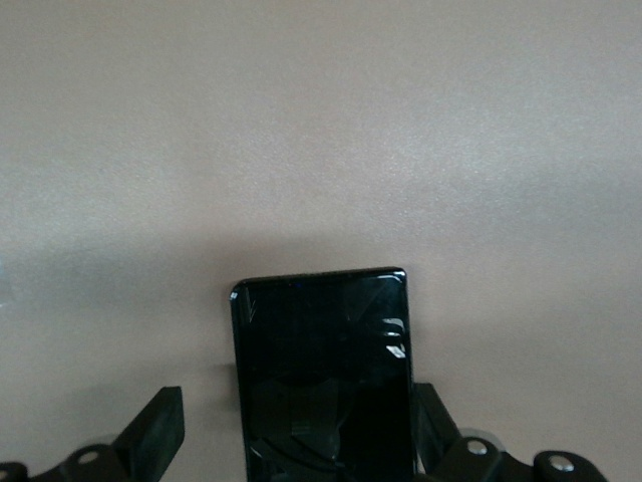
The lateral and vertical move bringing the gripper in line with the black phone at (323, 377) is 1.0 cm right and 1.0 cm up.
